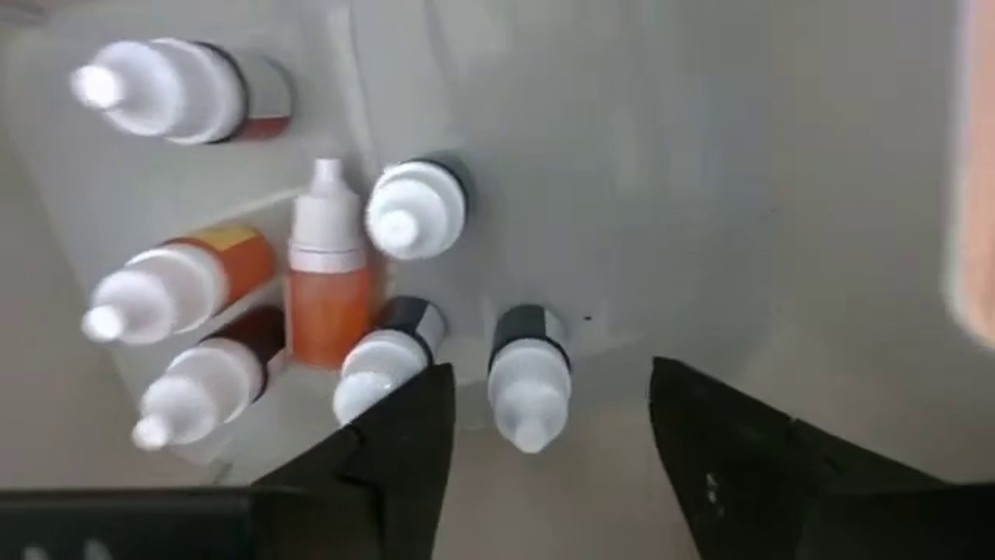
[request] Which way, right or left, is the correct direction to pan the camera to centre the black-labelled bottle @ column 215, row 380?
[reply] left
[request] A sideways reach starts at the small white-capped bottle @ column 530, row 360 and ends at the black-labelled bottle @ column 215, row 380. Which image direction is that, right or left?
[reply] left
